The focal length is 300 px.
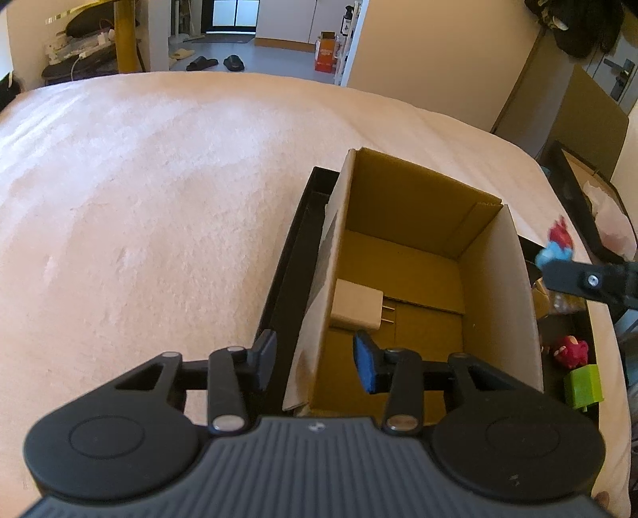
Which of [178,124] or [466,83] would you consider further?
[466,83]

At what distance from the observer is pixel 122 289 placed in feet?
0.74

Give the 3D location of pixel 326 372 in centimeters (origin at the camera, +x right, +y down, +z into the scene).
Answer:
(0.8, 8.2, 21.3)

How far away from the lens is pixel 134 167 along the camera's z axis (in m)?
0.32

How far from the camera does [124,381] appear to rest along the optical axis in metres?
0.07

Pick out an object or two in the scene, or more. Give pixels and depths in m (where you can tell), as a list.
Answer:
- open cardboard box (499, 255): 0.227 m
- red toy (572, 351)
- green block (584, 387)
- white plug adapter (355, 305): 0.230 m
- black tray (291, 255): 0.272 m

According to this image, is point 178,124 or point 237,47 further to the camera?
point 237,47

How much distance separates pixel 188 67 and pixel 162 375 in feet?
7.28

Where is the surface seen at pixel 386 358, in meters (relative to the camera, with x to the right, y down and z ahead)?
(0.025, 0.034, 0.100)

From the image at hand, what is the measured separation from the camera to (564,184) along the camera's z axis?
543 mm

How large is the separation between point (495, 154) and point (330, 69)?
1773 mm

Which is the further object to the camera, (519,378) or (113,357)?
(113,357)

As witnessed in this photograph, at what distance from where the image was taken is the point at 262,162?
36.0 centimetres

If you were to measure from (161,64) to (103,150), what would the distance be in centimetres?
158.0

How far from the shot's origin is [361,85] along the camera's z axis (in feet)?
4.54

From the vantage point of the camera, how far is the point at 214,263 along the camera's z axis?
10.17 inches

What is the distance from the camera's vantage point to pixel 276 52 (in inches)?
81.03

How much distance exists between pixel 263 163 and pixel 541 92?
1.55 m
